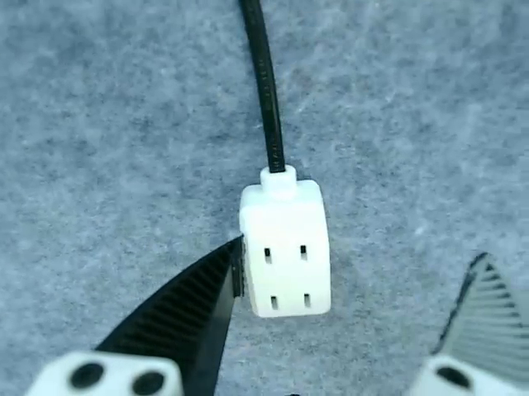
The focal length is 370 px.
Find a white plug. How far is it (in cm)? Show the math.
Position in the image: (282, 214)
Endpoints: (245, 246), (327, 237)
Size in pixels = sqrt((327 - 245)^2 + (246 - 237)^2) = 82 px
Actual size ≈ 2.7 cm
Depth = focal length * actual size / size in pixels = 370 * 2.7 / 82 = 12.2 cm
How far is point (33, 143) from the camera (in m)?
0.124
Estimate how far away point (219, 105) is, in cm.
11.5
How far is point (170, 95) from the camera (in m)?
0.114
